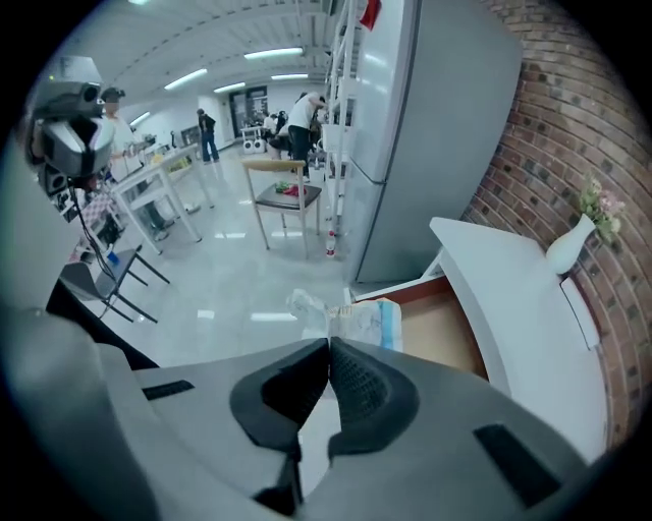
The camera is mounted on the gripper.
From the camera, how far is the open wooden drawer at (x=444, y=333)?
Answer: Around 35.6 centimetres.
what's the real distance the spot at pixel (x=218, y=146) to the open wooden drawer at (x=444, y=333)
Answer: The distance is about 704.2 centimetres.
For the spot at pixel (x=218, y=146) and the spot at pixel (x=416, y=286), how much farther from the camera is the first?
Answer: About 370.6 centimetres.
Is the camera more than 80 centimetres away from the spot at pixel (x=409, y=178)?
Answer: No
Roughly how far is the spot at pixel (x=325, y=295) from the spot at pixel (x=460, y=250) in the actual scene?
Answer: Straight line: 93.2 centimetres.
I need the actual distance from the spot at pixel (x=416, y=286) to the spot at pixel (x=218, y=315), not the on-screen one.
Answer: The distance is about 117.1 centimetres.
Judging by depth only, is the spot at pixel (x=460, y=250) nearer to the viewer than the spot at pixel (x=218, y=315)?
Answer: Yes
